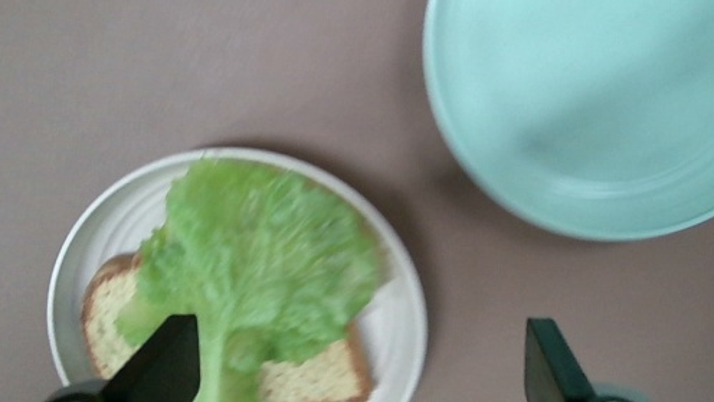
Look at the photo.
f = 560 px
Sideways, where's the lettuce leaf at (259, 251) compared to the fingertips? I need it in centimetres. Left by 6.0cm
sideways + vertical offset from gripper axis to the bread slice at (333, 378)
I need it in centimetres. Left by 2.7cm and down by 9.1cm
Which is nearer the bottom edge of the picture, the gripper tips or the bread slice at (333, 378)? The bread slice at (333, 378)
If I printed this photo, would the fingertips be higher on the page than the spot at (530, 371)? Yes
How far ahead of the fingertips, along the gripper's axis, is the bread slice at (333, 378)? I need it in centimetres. 12.8cm
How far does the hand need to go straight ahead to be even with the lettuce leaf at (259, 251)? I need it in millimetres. 110mm
